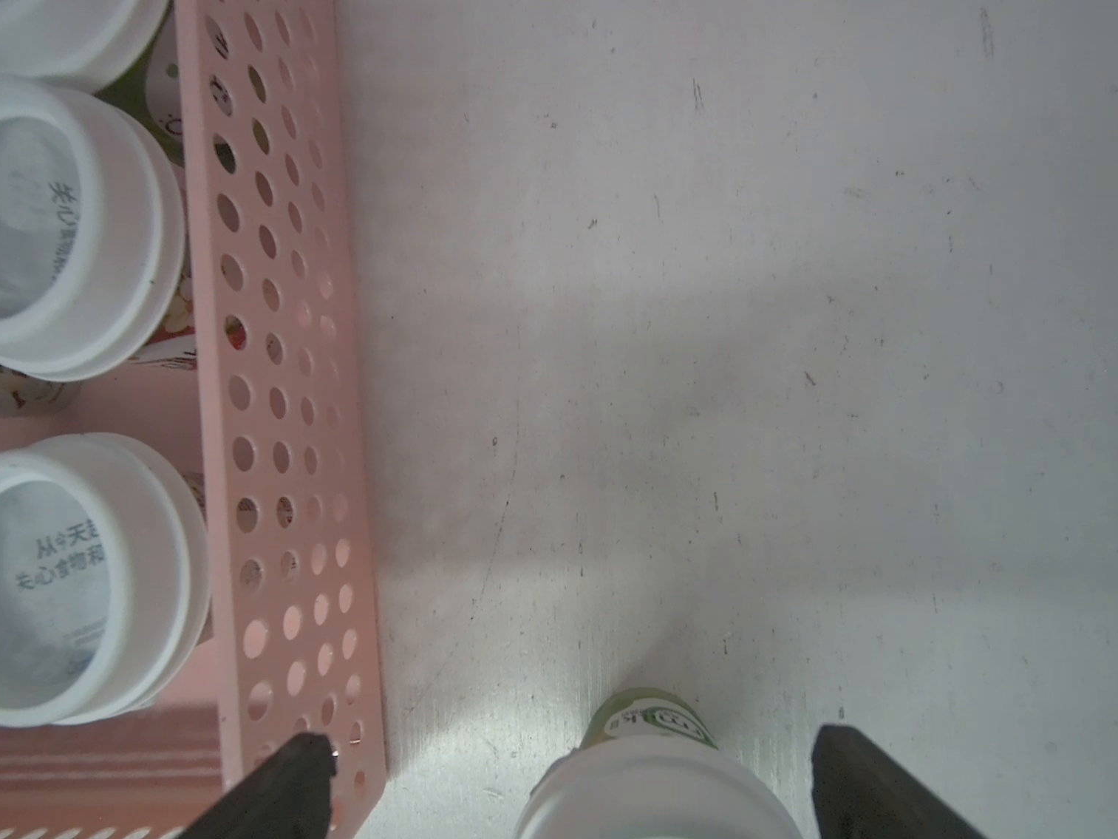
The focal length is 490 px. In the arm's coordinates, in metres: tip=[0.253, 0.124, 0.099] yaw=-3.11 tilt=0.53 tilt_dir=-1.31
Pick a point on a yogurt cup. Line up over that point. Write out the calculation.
Yogurt cup: pixel (645, 811)
Going straight down, the gripper lands at: (582, 626)
Error right in the picture ≈ 0.016 m
Error up in the picture ≈ -0.013 m
Picture right, in the arm's axes = (cos(yaw), sin(yaw)) = (cos(-3.11), sin(-3.11)) = (-1.000, -0.032)
Picture up, in the arm's axes = (-sin(yaw), cos(yaw)) = (0.032, -1.000)
Move = error right × picture right + error up × picture up = 0.016 × (-1.000, -0.032) + (-0.013) × (0.032, -1.000) = (-0.016, 0.012) m
Target = tip + move = (0.253, 0.124) + (-0.016, 0.012) = (0.237, 0.136) m
Distance to move = √((-0.016)² + 0.012²) = 0.02000 m
Lined up already (within 0.02 m)? 0.02000 ≥ 0.02, so no
